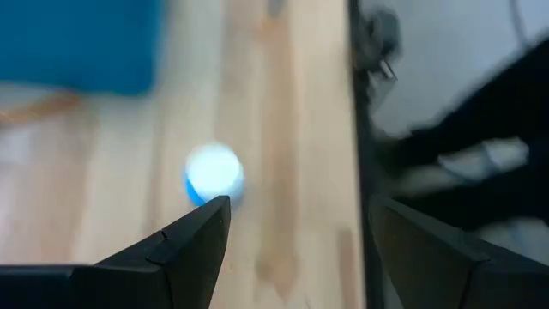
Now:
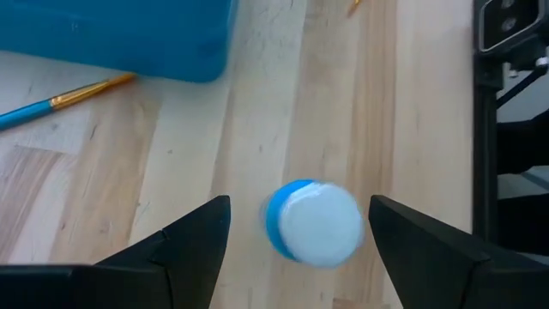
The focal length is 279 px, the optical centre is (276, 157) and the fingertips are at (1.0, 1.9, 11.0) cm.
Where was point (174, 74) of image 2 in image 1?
[110, 90]
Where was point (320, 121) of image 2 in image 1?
[237, 123]
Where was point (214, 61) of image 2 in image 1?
[144, 76]
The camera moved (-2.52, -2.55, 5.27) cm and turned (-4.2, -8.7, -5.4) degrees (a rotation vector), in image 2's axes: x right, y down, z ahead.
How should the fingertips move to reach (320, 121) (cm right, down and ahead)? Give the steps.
Match in image 1: (237, 123)
Lens distortion: small
Without the rotation = (237, 123) rotated by (4.2, 8.7, 5.4) degrees = (284, 101)
Disparity in x = 284 - 320 = -36 px
Pixels from centre = 284 - 276 = 8 px
Depth = (focal length * move right - pixels from centre * move ahead) / disparity = (279 * (-2.52) - 8 * 5.27) / (-36) = (-703.08 - 42.16) / (-36) = -745.24 / (-36) = 20.7 cm
Right of the camera = (x - centre x) * depth / focal length = (320 - 276) * 20.7 / 279 = 3.3 cm
Down from the camera = (y - centre y) * depth / focal length = (121 - 157) * 20.7 / 279 = -2.7 cm
Offset = (right, down, depth) - fingertips = (3.3, -2.7, 20.7) - (1.0, 1.9, 11.0) = (2.3, -4.6, 9.7) cm
Between the fingers? no
